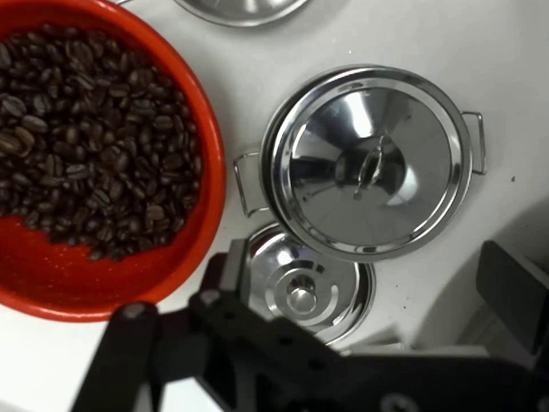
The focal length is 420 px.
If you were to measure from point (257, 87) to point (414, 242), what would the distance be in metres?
0.12

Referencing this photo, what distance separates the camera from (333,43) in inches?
8.88

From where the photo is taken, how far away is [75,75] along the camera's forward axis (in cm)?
22.2

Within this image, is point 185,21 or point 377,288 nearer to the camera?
point 185,21

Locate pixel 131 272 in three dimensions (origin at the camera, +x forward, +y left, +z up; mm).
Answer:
(246, 83, -38)

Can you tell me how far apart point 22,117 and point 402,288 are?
0.778 feet

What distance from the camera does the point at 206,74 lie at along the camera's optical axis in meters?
0.23

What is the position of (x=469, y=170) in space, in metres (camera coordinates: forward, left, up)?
(0.202, -0.095, 0.017)

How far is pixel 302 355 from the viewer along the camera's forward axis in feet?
0.29

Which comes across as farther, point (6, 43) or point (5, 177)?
point (5, 177)

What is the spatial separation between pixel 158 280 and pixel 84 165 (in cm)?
7.8

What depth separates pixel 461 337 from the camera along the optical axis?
26.0cm

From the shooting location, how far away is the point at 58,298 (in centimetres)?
23.1

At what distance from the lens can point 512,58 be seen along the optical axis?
0.22 m

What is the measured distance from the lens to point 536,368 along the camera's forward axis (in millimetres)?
83

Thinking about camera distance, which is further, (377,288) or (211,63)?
(377,288)

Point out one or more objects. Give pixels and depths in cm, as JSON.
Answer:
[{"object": "red bowl", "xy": [3, 252], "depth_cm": 23.8}]

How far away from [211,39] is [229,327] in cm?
17.5
